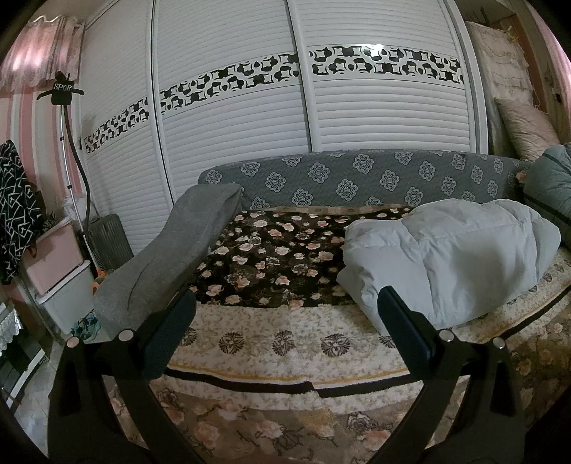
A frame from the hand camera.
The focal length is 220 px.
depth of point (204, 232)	636 millimeters.
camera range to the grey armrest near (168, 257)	544 millimeters.
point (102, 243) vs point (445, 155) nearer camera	Point (445, 155).
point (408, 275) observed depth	310 millimeters.
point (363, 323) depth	355 millimeters.
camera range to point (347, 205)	848 millimeters.
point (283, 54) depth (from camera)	897 millimeters.
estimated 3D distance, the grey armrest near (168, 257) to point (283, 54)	1112 millimeters.
